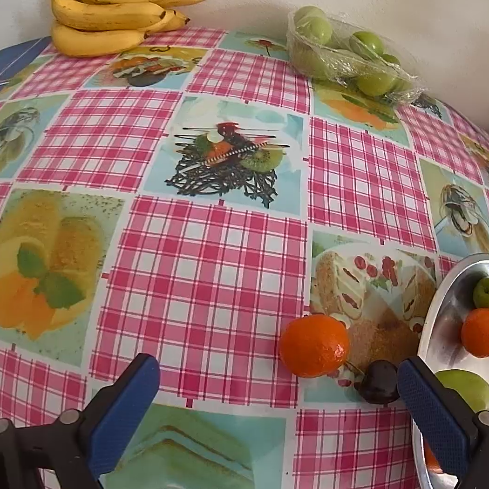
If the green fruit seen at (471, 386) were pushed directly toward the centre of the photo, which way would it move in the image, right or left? Left.
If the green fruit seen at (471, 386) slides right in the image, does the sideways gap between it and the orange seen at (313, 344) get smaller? No.
